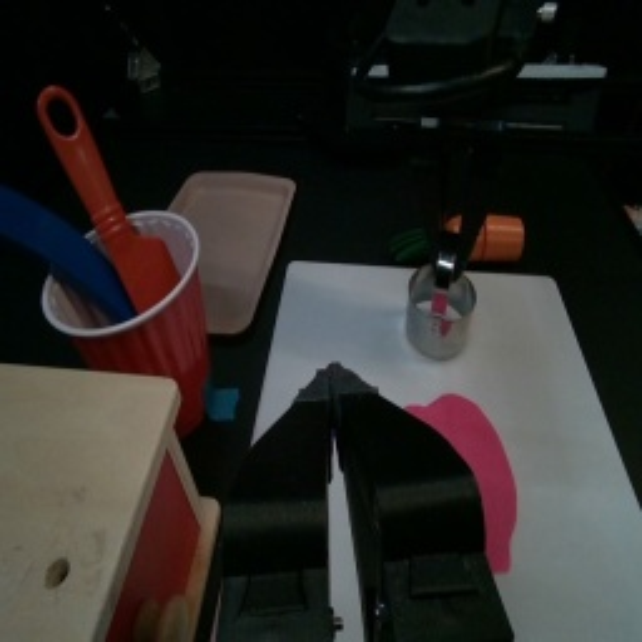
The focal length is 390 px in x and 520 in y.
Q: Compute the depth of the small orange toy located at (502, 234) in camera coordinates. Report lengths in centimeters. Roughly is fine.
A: 39 cm or so.
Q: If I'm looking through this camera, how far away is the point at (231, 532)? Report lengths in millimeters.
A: Estimated at 70 mm.
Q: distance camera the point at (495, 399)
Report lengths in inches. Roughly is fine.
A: Maybe 12 in.
